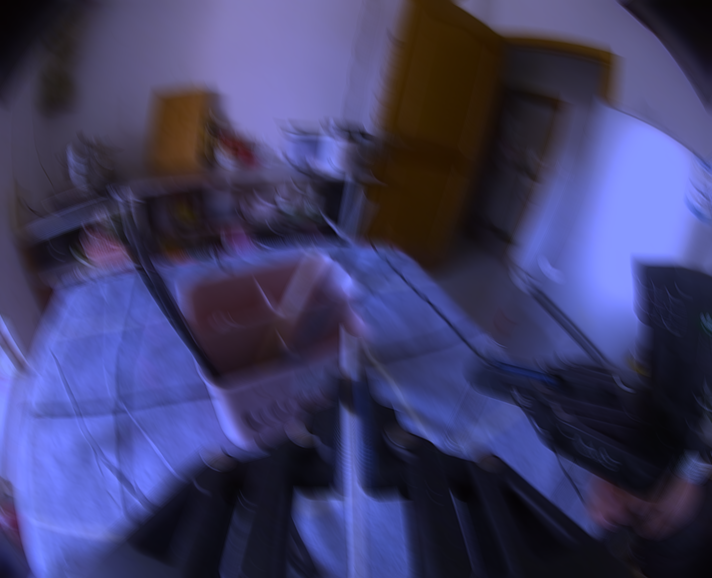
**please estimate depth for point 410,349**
Depth: 38.8 cm.

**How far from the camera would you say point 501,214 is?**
Point 501,214 sits about 322.5 cm away.

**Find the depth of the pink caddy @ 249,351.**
About 22.4 cm from the camera.

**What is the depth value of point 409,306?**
Its depth is about 46.7 cm.

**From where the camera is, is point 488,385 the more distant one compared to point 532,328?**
Nope

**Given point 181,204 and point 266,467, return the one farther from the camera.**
The more distant is point 181,204.

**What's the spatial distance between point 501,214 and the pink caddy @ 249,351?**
Straight line: 394.4 cm.

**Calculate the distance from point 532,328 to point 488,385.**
I'd say 91.9 cm.

